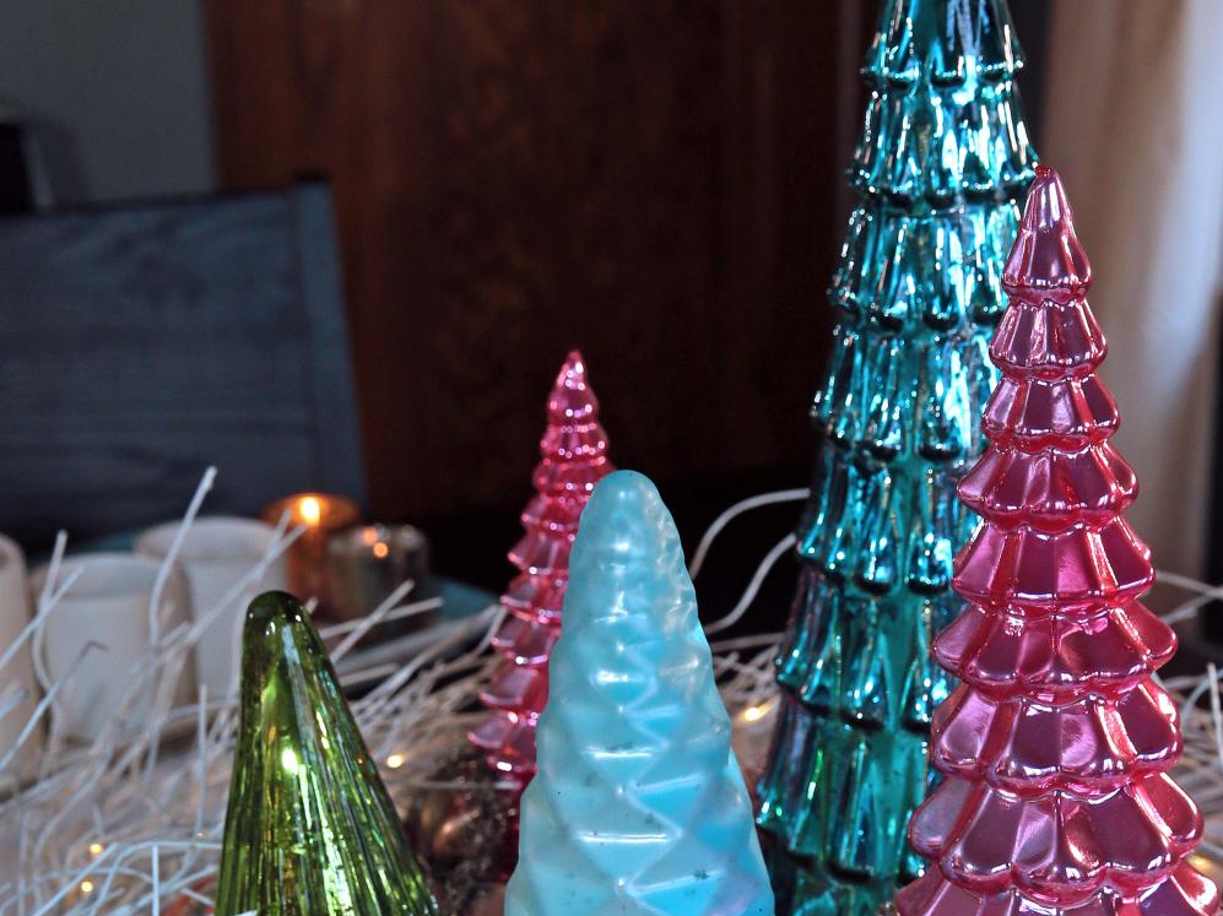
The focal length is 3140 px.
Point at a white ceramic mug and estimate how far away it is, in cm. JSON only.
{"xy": [103, 637], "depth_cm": 139.5}
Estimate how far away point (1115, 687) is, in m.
0.935
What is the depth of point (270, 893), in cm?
97.9
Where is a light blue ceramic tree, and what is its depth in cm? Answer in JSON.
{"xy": [642, 843], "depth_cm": 94.5}
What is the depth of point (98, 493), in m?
1.887
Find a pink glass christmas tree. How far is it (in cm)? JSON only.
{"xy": [1061, 812], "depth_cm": 94.6}
